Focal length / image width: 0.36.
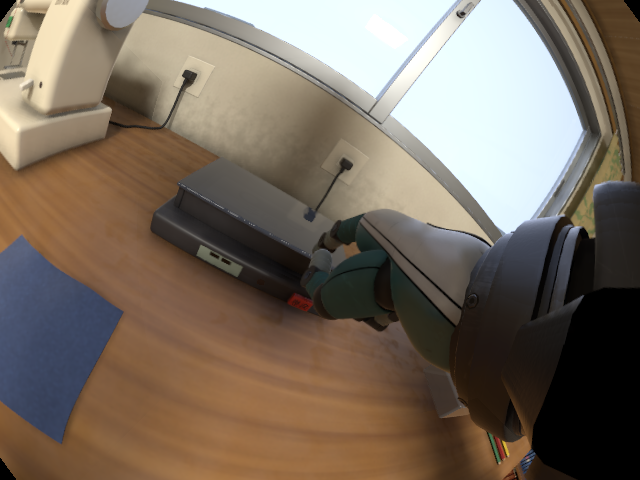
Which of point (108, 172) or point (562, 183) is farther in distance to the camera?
point (562, 183)

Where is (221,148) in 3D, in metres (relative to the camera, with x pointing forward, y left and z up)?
(0.481, 0.229, 0.213)

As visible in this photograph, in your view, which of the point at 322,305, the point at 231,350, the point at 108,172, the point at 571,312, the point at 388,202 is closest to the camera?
the point at 571,312

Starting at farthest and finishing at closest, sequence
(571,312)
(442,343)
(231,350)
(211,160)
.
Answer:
(211,160) → (231,350) → (442,343) → (571,312)

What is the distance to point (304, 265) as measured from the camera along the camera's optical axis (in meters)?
0.266

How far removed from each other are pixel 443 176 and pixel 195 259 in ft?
2.096

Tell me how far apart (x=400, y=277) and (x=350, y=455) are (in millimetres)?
191

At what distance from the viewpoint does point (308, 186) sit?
0.541m

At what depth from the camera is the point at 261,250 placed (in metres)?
0.254

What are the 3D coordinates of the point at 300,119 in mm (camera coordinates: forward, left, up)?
(461, 43, 263)

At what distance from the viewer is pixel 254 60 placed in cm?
38.5

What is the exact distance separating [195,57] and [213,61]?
51mm

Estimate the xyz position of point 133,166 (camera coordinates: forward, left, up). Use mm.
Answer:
(262, 283, 112)

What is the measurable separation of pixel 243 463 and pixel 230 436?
0.022 m

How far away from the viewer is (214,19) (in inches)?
12.75

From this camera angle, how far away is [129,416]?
8.1 cm

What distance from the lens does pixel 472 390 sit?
3.6 centimetres

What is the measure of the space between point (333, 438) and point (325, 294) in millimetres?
152

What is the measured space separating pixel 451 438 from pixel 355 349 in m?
0.208

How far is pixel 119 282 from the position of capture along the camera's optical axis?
5.73 inches

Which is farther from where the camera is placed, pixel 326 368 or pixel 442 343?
pixel 326 368

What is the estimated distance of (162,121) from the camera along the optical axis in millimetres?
429

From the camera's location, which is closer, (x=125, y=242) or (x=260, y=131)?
(x=125, y=242)
